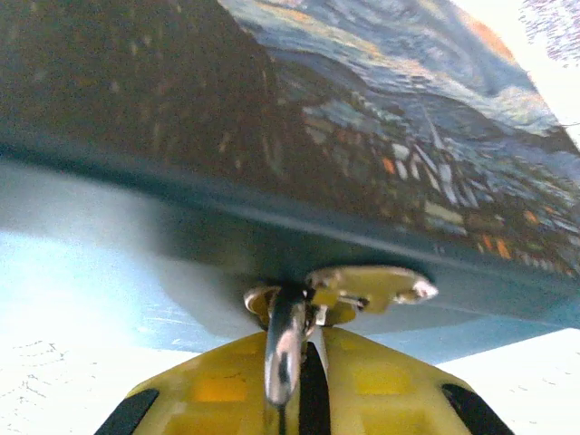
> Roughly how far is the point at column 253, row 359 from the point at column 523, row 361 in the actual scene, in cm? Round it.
27
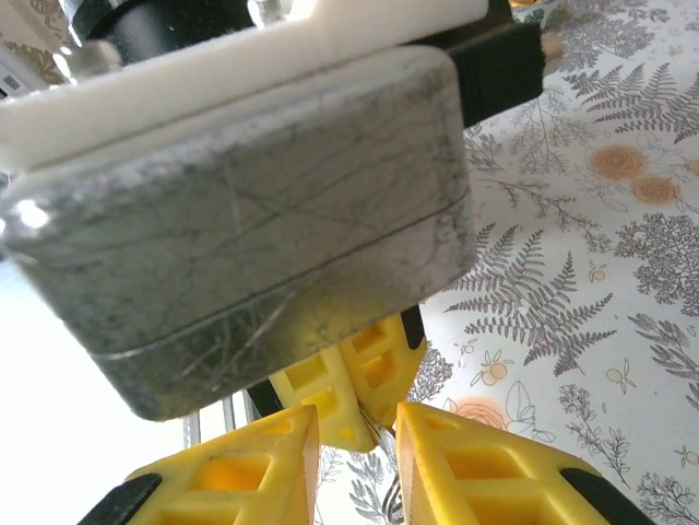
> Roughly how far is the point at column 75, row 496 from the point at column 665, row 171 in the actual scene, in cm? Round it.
53
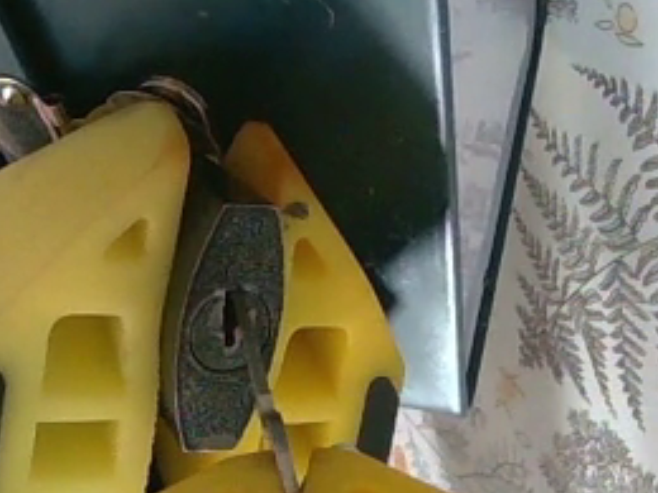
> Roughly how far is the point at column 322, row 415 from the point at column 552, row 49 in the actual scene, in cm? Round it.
17
